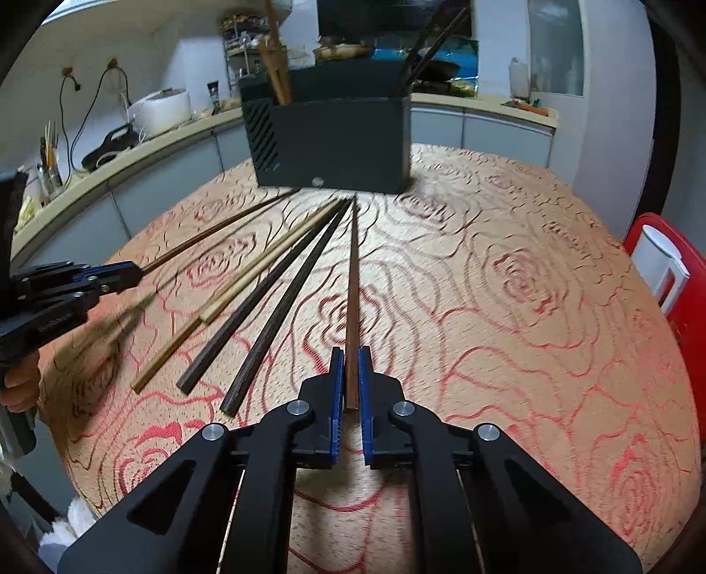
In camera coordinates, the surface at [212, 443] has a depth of 6.0 centimeters.
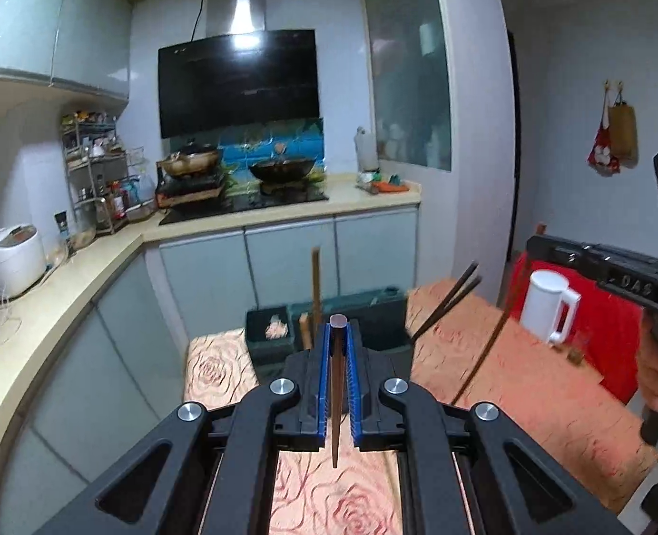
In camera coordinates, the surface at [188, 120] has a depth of 123.2 centimeters.
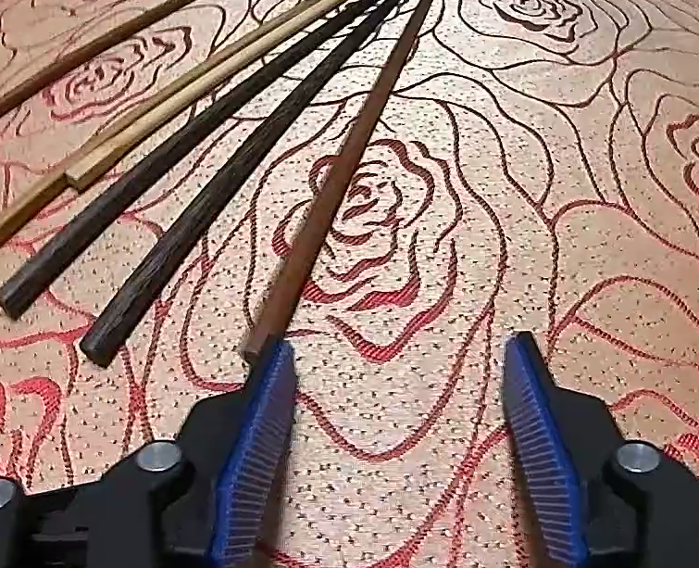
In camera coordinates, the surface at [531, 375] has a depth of 10.5 centimeters.
